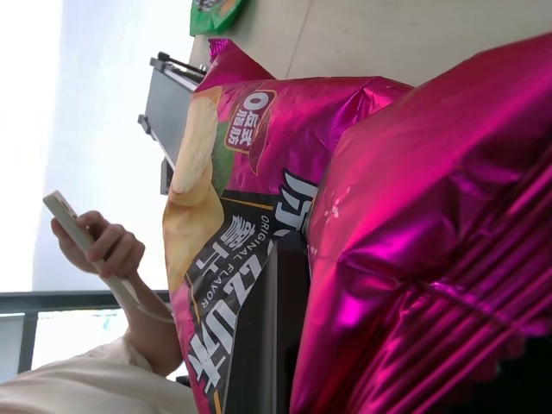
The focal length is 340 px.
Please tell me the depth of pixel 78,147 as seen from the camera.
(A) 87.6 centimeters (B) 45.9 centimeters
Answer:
(A) 87.6 centimeters
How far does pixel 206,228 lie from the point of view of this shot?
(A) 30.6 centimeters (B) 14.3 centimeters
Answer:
(B) 14.3 centimeters
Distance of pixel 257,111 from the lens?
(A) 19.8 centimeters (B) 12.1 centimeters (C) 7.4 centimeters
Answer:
(B) 12.1 centimeters
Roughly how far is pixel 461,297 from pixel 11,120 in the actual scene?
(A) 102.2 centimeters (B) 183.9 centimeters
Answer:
(A) 102.2 centimeters
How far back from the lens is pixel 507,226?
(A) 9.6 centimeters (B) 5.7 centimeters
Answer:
(B) 5.7 centimeters
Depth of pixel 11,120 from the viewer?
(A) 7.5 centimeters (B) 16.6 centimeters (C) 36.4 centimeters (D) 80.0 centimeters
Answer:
(D) 80.0 centimeters
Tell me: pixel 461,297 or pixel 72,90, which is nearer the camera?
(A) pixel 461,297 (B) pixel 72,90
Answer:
(A) pixel 461,297
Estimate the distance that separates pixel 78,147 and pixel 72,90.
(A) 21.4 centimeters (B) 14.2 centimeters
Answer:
(B) 14.2 centimeters
